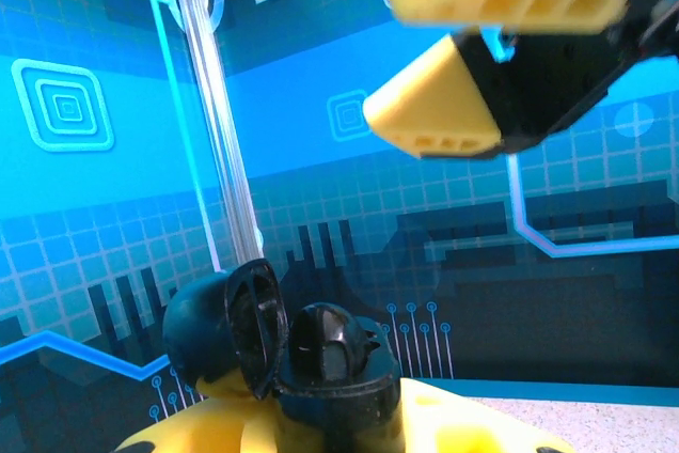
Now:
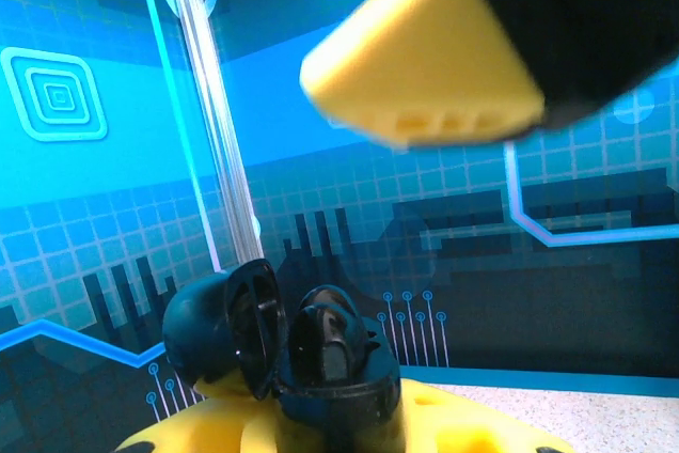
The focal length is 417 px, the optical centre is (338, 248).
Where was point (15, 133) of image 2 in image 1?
[24, 143]
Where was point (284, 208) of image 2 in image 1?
[287, 220]
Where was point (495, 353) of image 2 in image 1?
[500, 364]
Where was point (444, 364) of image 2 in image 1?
[448, 376]
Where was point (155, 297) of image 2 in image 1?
[159, 309]
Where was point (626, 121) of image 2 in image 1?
[627, 134]
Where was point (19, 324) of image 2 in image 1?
[24, 335]
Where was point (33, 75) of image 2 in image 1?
[43, 86]
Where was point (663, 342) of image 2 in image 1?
[667, 352]
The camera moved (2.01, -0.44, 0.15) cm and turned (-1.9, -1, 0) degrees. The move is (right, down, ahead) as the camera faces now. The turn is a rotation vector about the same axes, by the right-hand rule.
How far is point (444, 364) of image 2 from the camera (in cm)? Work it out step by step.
In image 1: (448, 376)
Lens distortion: small
Without the rotation = (448, 376) rotated by (1.9, 1, 0) degrees = (455, 362)
Shift in x = 455 - 444 = 11 px
Pixels from centre = 455 - 338 = 117 px
Depth = (focal length · move right - pixels from centre · move ahead) / shift = (417 · 2.01 - 117 · 0.15) / 11 = (838.17 - 17.55) / 11 = 820.62 / 11 = 74.6 cm
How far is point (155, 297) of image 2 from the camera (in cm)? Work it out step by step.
In image 1: (159, 309)
Lens distortion: small
Without the rotation = (159, 309) rotated by (1.9, 1, 0) degrees = (168, 295)
Shift in x = 168 - 155 = 13 px
Pixels from centre = 168 - 338 = -170 px
Depth = (focal length · move right - pixels from centre · move ahead) / shift = (417 · 2.01 - (-170) · 0.15) / 13 = (838.17 - (-25.5)) / 13 = 863.67 / 13 = 66.4 cm
